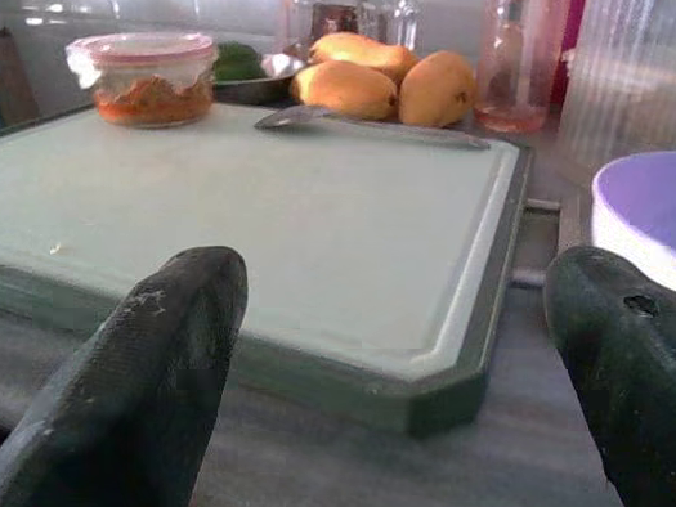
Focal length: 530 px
The camera is separated from the spoon located at (x=362, y=126) by 415 millimeters.
From where the picture was taken, point (x=213, y=306) is about 83 millimeters away.
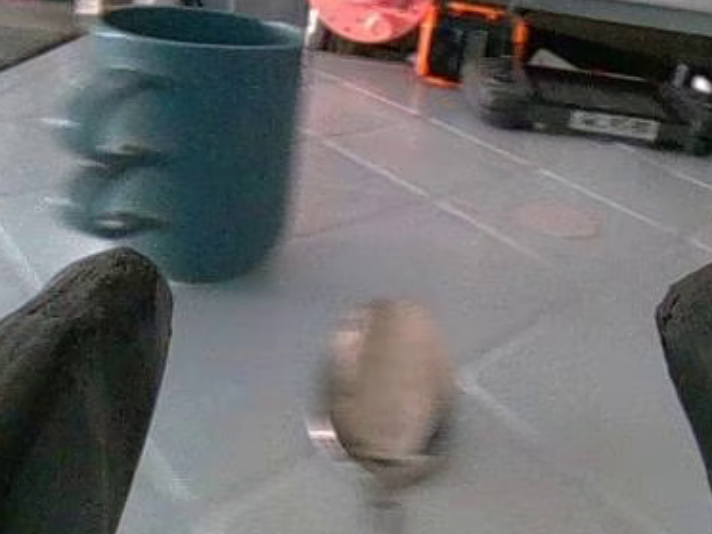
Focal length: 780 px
The camera is separated from the spoon located at (x=385, y=391) by 223 millimeters.
From where the picture was taken, point (x=177, y=75) is about 245 millimeters away.
